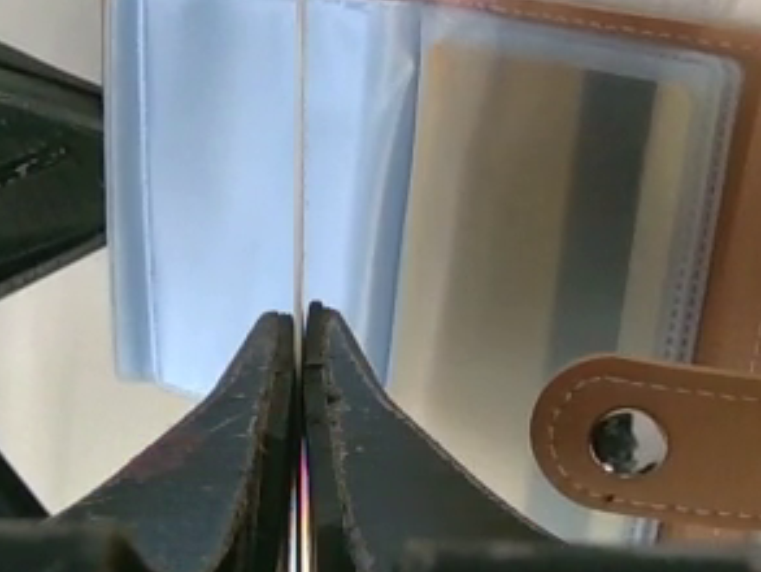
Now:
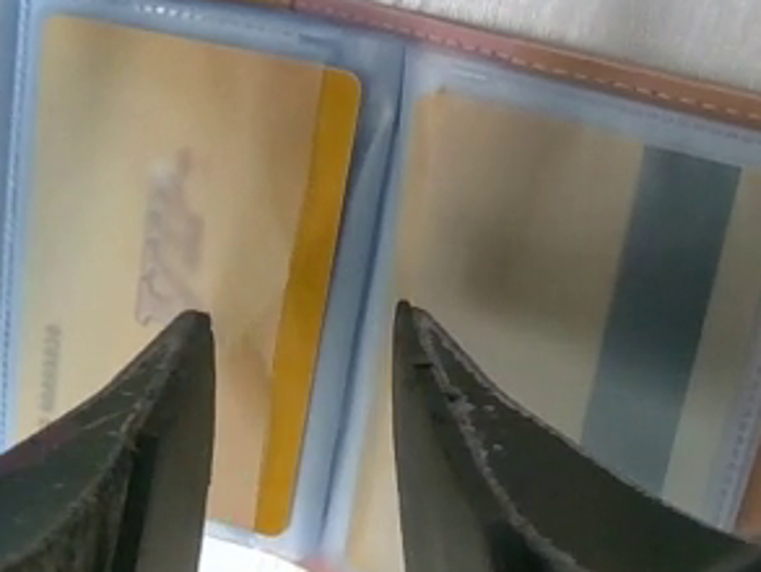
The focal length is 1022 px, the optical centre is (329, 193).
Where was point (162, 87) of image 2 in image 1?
[242, 53]
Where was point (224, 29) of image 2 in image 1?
[287, 5]
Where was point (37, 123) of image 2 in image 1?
[156, 87]
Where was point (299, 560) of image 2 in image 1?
hidden
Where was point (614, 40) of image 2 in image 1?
out of view
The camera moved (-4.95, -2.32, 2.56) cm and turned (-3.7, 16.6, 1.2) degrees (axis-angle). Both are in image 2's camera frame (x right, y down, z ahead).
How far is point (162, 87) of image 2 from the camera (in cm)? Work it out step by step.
Match in image 1: (242, 53)
Lens distortion: small
Without the rotation = (242, 53) rotated by (3.7, -16.6, -1.2) degrees = (-80, -23)
Parallax in x = -80 − 162 = -242 px
Pixels from centre = -80 − 329 = -409 px
Depth = (focal length × move right − pixels from centre × move ahead) / parallax = (1022 × (-4.95) − (-409) × 2.56) / (-242) = (-5058.9 − (-1047.04)) / (-242) = -4011.86 / (-242) = 16.6 cm
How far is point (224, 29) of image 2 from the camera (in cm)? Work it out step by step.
Match in image 1: (287, 5)
Lens distortion: small
Without the rotation = (287, 5) rotated by (3.7, -16.6, -1.2) degrees = (-30, -73)
Parallax in x = -30 − 224 = -254 px
Pixels from centre = -30 − 329 = -359 px
Depth = (focal length × move right − pixels from centre × move ahead) / parallax = (1022 × (-4.95) − (-359) × 2.56) / (-254) = (-5058.9 − (-919.04)) / (-254) = -4139.86 / (-254) = 16.3 cm
